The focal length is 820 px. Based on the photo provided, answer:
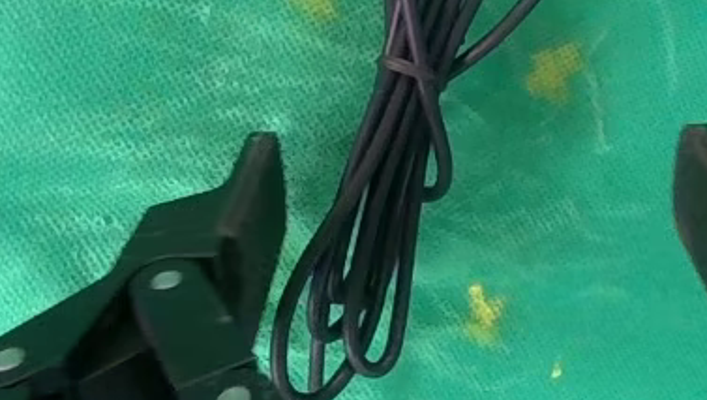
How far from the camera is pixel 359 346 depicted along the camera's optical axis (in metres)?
0.178

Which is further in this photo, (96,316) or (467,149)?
(467,149)

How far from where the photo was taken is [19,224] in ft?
0.545

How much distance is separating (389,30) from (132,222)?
0.210 feet

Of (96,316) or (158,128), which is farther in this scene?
(158,128)

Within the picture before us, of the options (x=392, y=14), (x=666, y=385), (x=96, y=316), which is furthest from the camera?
(x=666, y=385)

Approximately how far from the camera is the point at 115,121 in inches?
6.42

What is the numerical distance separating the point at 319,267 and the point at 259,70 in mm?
42

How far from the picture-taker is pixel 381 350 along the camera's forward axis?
0.190 m

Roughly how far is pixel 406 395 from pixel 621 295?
58 millimetres

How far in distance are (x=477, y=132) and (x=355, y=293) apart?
0.044 m

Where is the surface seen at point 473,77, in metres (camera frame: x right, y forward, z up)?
(0.026, 0.175, 0.027)

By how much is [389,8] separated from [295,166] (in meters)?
0.039

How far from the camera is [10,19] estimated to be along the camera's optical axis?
6.06 inches

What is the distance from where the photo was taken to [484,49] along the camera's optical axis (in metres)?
0.164

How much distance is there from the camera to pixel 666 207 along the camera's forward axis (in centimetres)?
19.4

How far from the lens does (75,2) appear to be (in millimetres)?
155

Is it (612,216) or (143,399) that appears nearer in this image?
(143,399)

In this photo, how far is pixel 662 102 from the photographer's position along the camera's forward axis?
18.5 centimetres

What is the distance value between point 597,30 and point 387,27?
51 mm

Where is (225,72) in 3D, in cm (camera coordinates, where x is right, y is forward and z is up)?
(-2.5, 16.4, 2.6)

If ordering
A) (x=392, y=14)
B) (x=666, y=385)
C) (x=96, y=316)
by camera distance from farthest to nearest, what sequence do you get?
1. (x=666, y=385)
2. (x=392, y=14)
3. (x=96, y=316)

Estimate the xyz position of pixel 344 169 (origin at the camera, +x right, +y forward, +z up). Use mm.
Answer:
(-2, 174, 7)
